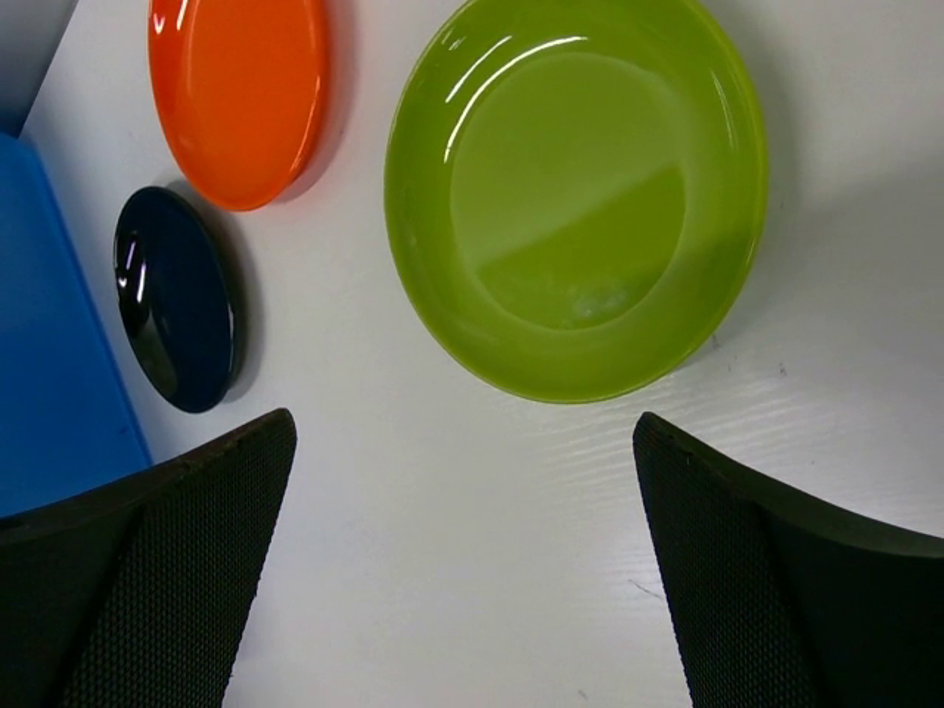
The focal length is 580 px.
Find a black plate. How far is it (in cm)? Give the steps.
Location: (177, 295)
Edges: (143, 188), (207, 410)
Apparent size = sqrt((207 - 143)**2 + (410 - 188)**2) = 231 px
Actual size ~ 14.7 cm
Distance = focal length * actual size / apparent size = 580 * 14.7 / 231 = 36.9 cm
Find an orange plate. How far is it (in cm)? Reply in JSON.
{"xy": [239, 89], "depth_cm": 30.7}
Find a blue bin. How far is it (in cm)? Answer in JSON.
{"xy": [44, 339], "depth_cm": 44.3}
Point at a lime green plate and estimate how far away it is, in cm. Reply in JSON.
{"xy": [575, 192], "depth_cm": 20.9}
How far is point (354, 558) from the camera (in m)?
0.34
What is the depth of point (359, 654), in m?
0.36
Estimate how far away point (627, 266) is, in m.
0.20
